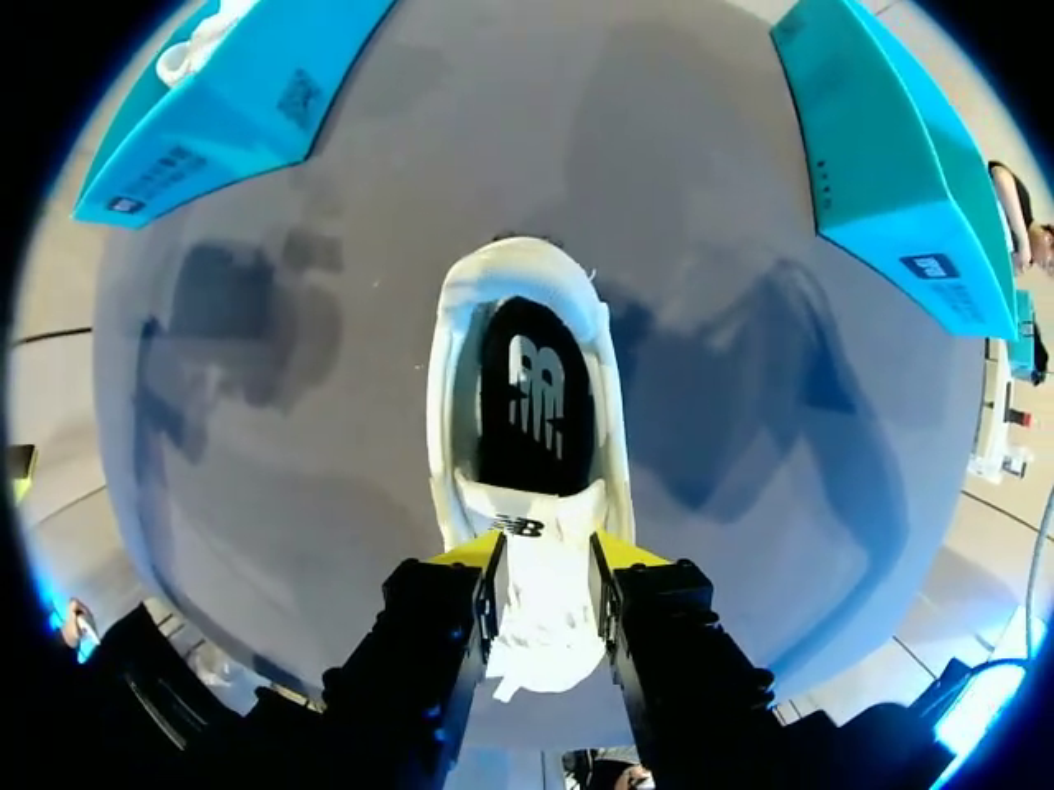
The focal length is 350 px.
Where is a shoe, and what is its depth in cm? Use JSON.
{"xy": [524, 395], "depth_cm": 16.9}
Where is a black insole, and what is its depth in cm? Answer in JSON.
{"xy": [539, 435], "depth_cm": 17.1}
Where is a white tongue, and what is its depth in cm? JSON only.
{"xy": [491, 501], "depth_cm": 12.4}
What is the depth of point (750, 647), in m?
0.272
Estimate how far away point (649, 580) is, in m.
0.076
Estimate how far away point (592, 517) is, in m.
0.118
